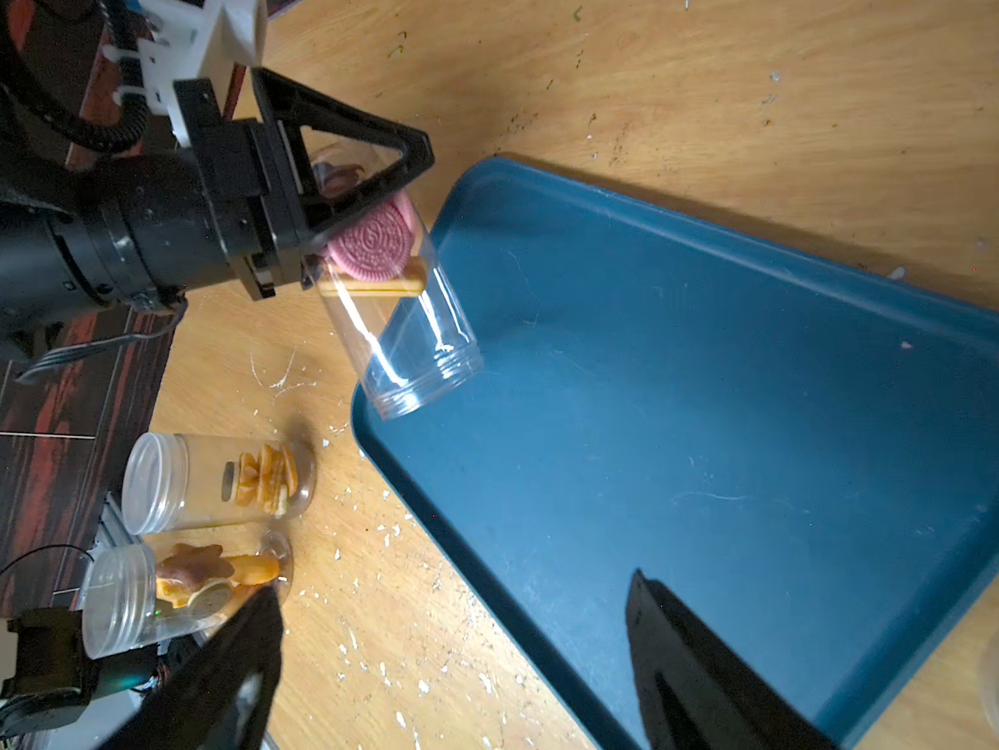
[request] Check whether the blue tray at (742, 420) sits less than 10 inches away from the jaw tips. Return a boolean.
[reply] True
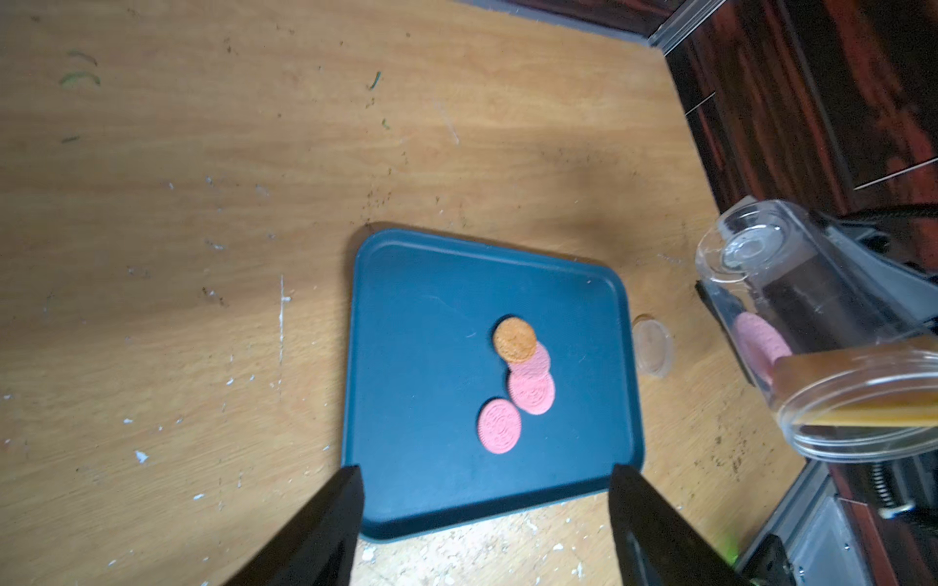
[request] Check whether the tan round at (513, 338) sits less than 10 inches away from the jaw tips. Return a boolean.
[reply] True
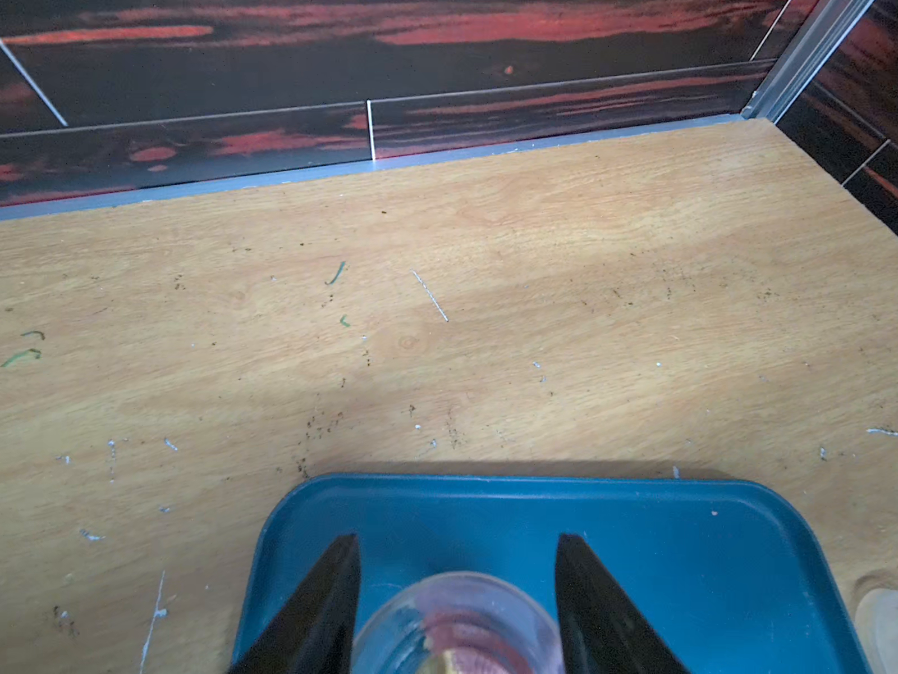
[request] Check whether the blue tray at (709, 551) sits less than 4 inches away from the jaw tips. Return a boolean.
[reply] False
